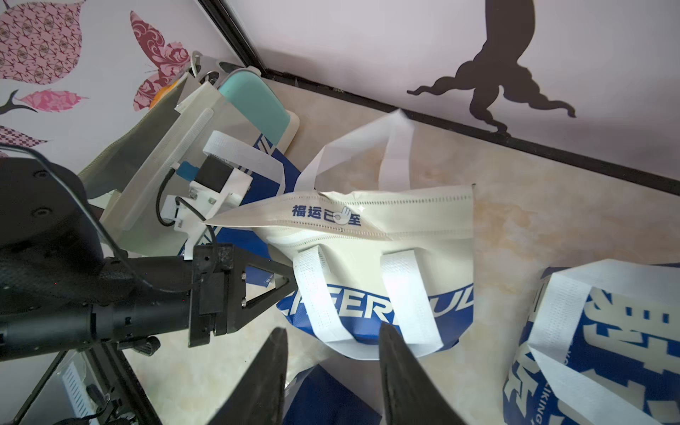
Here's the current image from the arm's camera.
Give me the range from the camera to the point at (573, 283). (in mm)
Roughly 205 mm from the viewpoint.

Which one's nearer, the takeout bag at (371, 228) or the point at (391, 94)?
The takeout bag at (371, 228) is in front.

camera to the point at (530, 192) longer than camera to the point at (169, 279)?
yes

